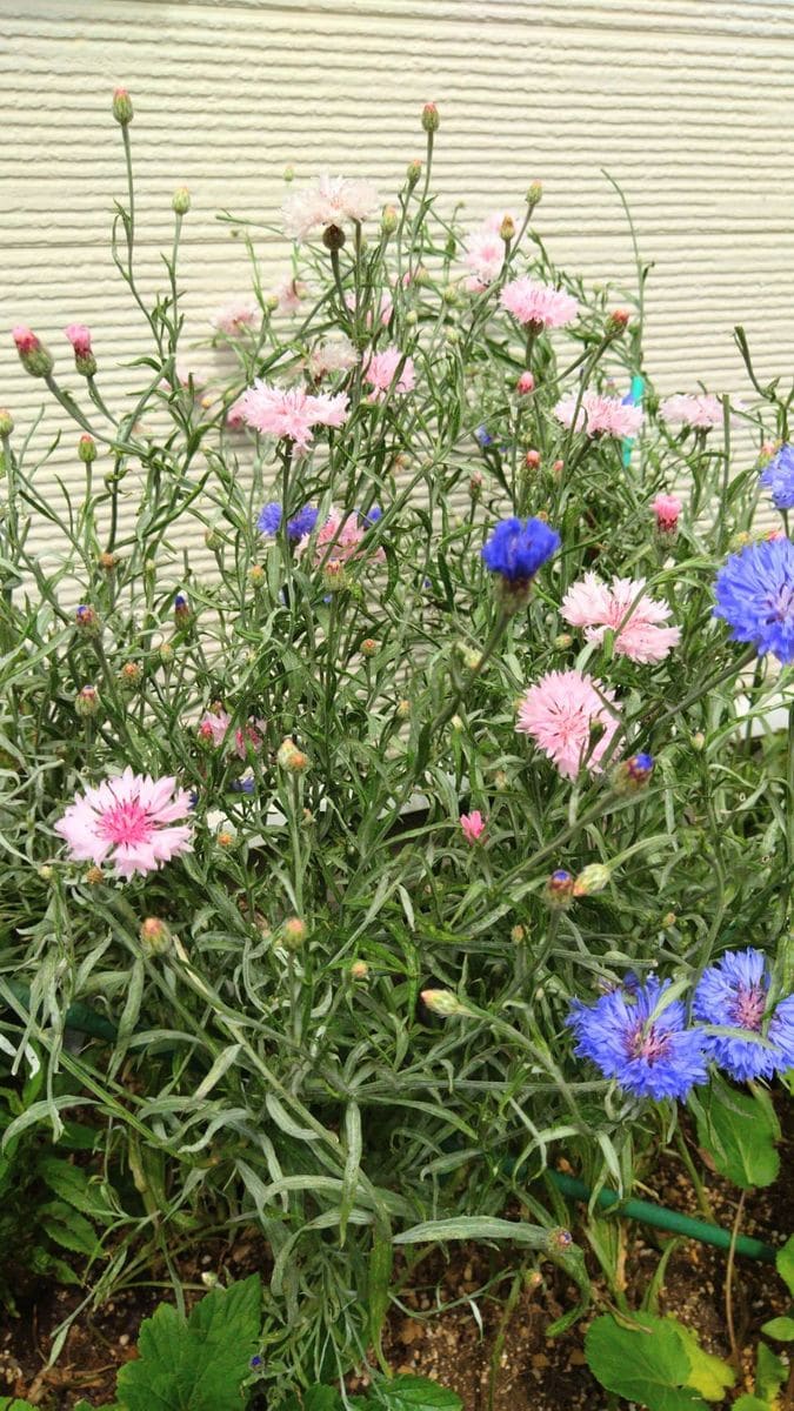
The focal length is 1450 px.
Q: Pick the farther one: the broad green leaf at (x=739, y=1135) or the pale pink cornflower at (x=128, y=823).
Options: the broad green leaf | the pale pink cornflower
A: the broad green leaf
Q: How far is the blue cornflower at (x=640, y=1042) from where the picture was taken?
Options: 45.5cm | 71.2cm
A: 45.5cm
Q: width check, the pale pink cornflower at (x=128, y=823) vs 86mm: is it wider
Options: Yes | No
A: No
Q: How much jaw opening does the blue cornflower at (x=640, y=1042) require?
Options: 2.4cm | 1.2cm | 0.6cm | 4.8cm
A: 4.8cm
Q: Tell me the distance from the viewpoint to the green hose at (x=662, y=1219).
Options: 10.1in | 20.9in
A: 20.9in
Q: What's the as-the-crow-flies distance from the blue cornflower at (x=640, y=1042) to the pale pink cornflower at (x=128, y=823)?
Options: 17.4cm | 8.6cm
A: 17.4cm
